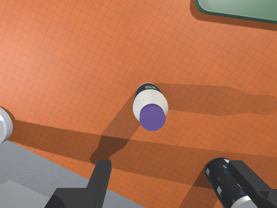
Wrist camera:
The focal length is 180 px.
Camera-wise, the bottle at pixel (151, 111) or the spot at pixel (233, 58), which is closer? The bottle at pixel (151, 111)
Estimate the camera's range to the can at pixel (226, 185). 309 mm
Which one's nearer, the spot at pixel (90, 153) or the spot at pixel (196, 2)? The spot at pixel (196, 2)
Camera distance of the spot at pixel (129, 59)? 346 mm
In this image, is the spot at pixel (238, 192) over 600 mm away from the camera? Yes or no? No
